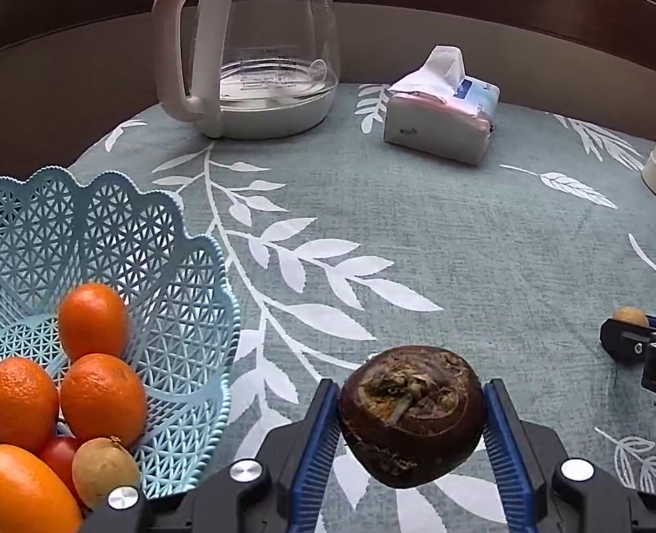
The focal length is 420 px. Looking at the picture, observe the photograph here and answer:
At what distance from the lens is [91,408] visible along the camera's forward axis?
13.4 cm

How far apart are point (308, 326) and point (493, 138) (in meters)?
0.310

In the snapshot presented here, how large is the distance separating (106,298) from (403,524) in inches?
6.17

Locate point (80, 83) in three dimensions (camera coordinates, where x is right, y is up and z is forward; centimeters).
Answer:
(-42.3, 29.8, 56.5)

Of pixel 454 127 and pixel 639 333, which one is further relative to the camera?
pixel 454 127

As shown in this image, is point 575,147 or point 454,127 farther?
point 575,147

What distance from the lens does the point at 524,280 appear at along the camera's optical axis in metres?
0.239

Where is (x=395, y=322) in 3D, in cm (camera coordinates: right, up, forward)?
(3.4, -2.9, 21.2)

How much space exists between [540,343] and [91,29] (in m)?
0.716

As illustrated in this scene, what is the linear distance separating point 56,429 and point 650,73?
0.816m

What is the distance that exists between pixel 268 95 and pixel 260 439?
1.015 feet

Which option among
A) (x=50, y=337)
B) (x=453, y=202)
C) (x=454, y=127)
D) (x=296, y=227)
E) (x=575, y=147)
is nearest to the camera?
(x=50, y=337)

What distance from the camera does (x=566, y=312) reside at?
220 mm

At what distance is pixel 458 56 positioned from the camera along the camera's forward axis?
1.280ft

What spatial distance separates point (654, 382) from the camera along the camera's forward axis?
122mm

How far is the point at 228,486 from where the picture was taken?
7.4 cm

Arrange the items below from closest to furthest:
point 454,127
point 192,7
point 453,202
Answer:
point 453,202
point 454,127
point 192,7

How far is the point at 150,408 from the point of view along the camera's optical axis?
16.4cm

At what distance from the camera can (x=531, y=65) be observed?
522mm

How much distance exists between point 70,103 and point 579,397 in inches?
30.80

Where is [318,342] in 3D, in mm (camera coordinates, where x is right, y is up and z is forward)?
(-5, -36, 203)

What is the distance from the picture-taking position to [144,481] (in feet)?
0.423

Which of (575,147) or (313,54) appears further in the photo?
(575,147)
